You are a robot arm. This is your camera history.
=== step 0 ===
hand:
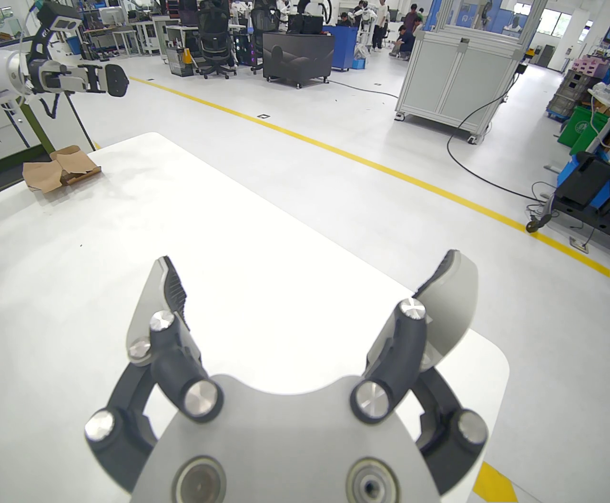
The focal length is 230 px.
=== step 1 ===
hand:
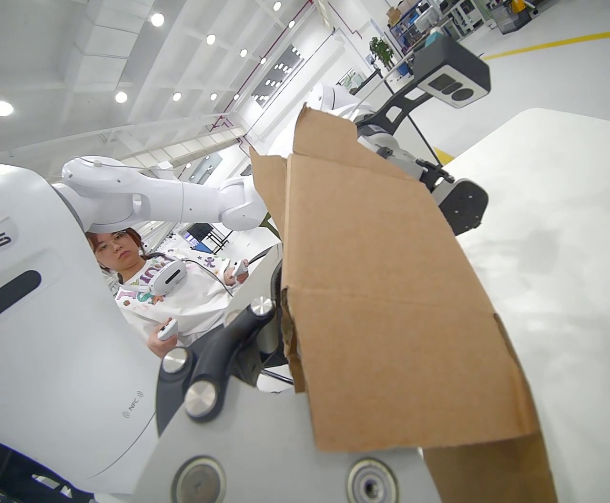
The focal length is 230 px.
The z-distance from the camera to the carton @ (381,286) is 74 millimetres.
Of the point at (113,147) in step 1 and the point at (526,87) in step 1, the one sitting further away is the point at (113,147) in step 1.
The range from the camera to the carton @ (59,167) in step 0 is 470 millimetres.
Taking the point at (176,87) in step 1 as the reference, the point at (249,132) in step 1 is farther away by 1179 millimetres.
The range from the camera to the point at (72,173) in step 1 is 350 millimetres.
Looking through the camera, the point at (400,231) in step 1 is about 89 millimetres away.
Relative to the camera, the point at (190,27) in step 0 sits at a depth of 2460 millimetres.
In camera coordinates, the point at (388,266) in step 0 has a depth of 1172 millimetres.
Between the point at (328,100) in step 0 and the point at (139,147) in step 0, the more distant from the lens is the point at (328,100) in step 0.
